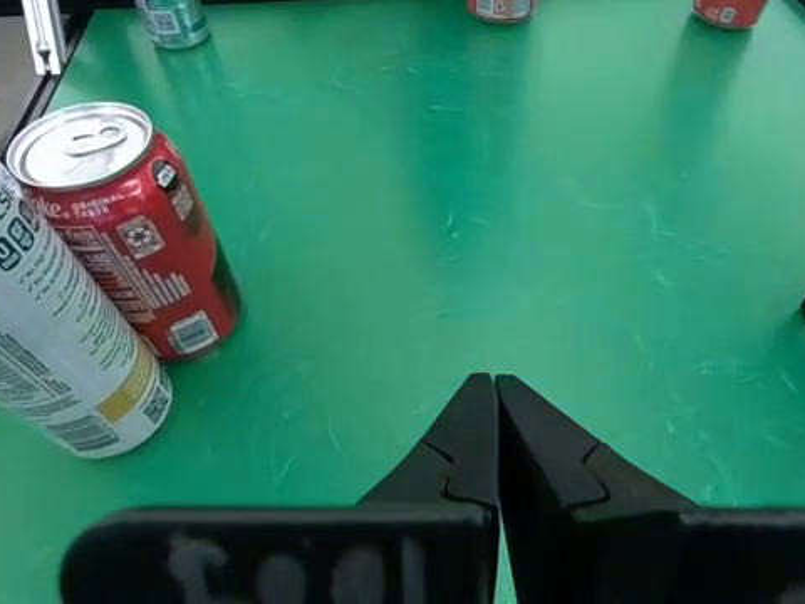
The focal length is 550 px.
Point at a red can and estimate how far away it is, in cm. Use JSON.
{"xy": [98, 166], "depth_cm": 21.1}
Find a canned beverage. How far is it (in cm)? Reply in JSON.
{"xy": [9, 316], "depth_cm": 18.1}
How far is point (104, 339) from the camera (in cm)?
22.2
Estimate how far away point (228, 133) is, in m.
0.42
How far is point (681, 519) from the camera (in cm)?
3.8
